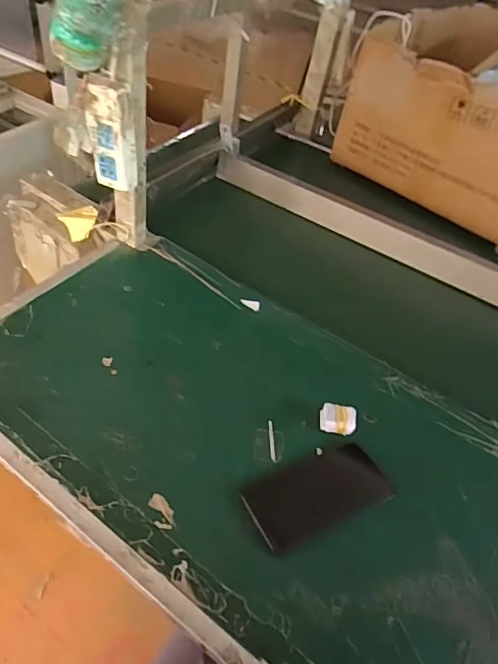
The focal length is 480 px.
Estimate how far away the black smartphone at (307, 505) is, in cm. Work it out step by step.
Edge pixels: (255, 526), (374, 462)
Actual span across the line of sight: about 15.0 cm
Apparent span = sqrt((374 - 255)^2 + (526 - 462)^2) = 135 px
Depth = focal length * actual span / apparent span = 480 * 15.0 / 135 = 53.3 cm
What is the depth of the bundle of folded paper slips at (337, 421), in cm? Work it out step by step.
Edge pixels: (318, 419), (357, 419)
Actual span across the line of sight: about 4.6 cm
Apparent span = 357 - 318 = 39 px
Depth = focal length * actual span / apparent span = 480 * 4.6 / 39 = 56.6 cm
